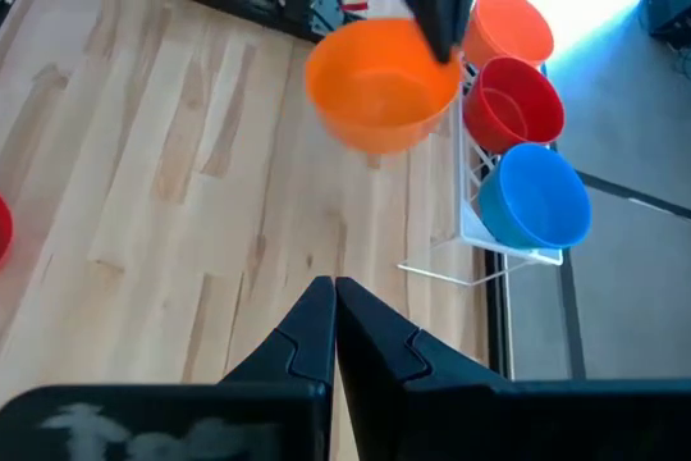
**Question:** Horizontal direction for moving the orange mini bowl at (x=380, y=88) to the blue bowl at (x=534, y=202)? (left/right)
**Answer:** Right.

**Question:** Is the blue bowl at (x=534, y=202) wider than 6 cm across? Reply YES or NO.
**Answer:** YES.

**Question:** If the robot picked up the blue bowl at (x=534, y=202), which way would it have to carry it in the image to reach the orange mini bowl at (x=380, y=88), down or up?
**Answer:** Up.

